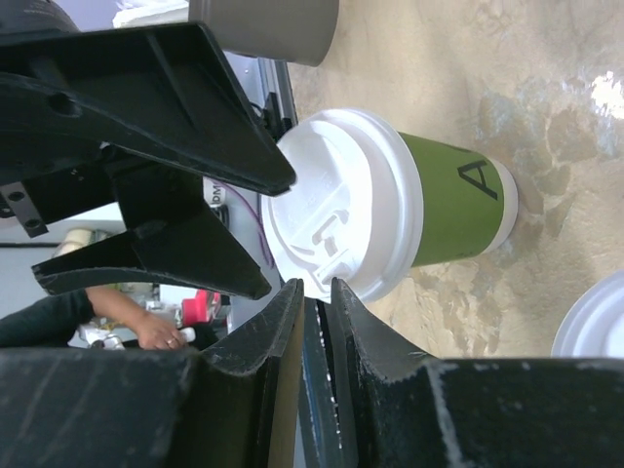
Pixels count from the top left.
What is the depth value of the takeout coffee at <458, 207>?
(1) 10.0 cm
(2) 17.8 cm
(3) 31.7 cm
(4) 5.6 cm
2
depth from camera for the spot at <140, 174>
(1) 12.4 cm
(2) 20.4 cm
2
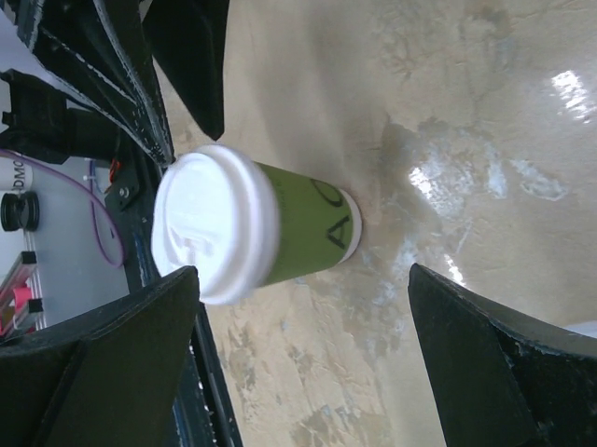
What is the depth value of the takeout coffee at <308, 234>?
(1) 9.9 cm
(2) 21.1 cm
2
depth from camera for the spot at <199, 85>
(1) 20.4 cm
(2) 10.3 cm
1
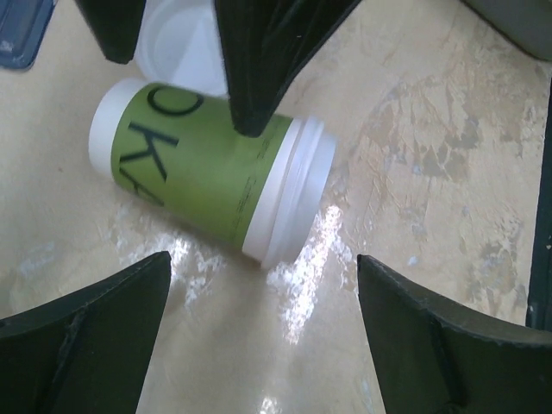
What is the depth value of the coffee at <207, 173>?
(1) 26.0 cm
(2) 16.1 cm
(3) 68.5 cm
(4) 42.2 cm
2
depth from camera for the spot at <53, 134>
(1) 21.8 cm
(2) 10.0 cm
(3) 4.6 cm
1
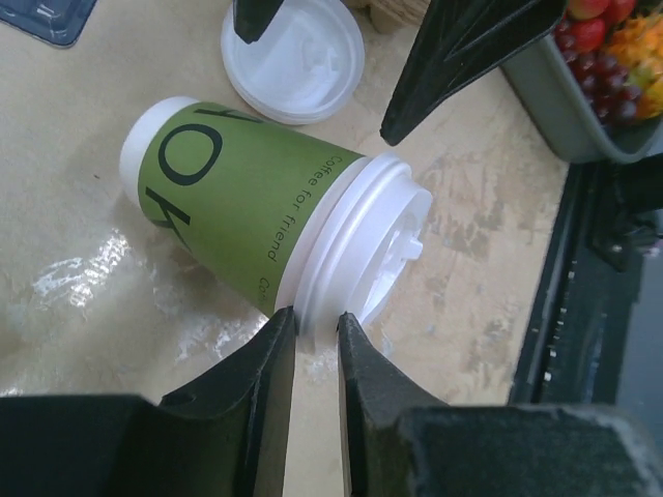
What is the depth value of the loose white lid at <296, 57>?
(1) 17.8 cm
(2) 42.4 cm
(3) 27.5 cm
3
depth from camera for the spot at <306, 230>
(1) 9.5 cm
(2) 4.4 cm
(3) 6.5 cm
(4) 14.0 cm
4
